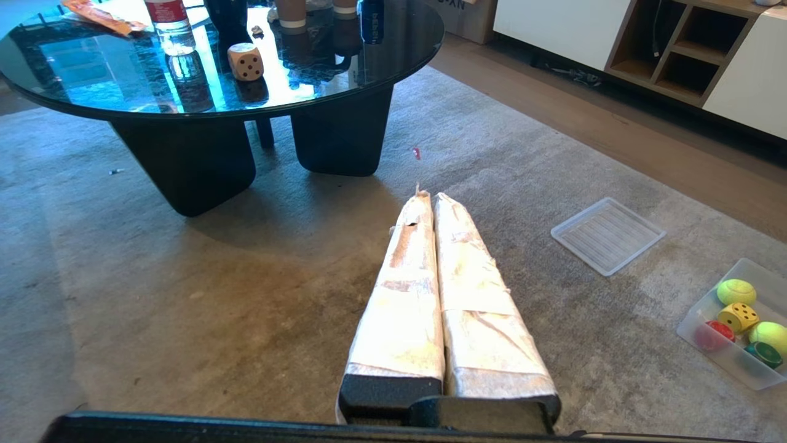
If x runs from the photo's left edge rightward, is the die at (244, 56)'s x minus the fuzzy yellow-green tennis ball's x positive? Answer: No
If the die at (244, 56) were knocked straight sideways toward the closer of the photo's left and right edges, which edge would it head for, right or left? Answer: Left
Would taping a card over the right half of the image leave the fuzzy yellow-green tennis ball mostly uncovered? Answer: No
